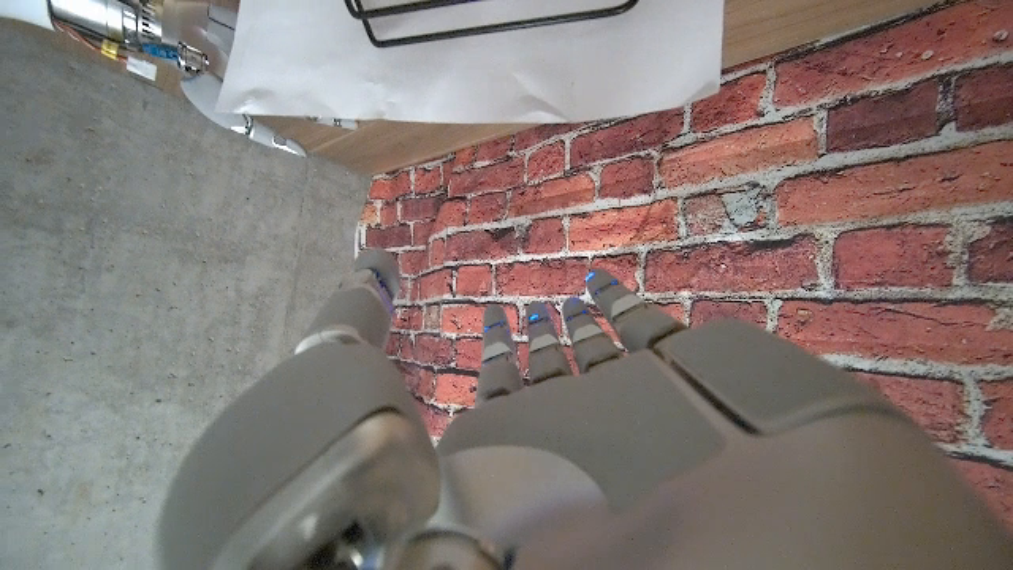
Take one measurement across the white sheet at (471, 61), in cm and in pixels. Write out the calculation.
True size ≈ 24.9 cm
Edges: (230, 61), (719, 61)
Size in the image = 719 − 230 = 489 px
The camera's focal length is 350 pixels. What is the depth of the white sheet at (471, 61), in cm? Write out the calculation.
Depth = focal length × true size ÷ size in the image = 350 × 24.9 ÷ 489 = 17.8 cm
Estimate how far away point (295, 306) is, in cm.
87.1
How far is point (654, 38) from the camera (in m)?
0.170
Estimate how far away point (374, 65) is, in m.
0.188
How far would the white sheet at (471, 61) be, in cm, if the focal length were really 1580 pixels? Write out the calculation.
Depth = focal length × true size ÷ size in the image = 1580 × 24.9 ÷ 489 = 80.5 cm
